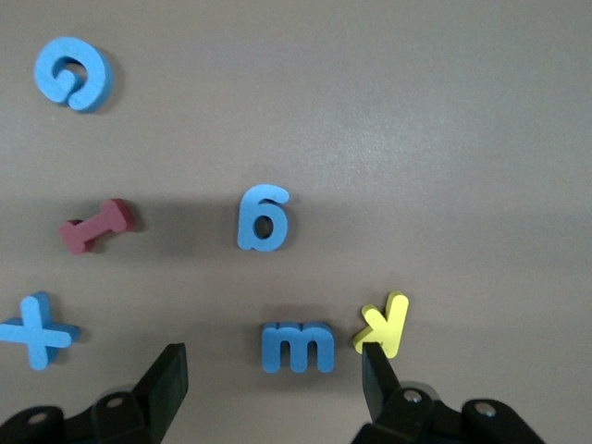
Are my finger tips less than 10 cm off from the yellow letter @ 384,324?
yes
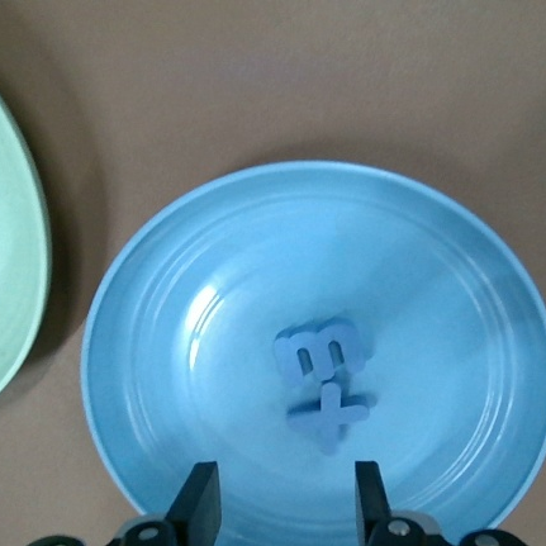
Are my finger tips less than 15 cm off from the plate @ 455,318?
yes
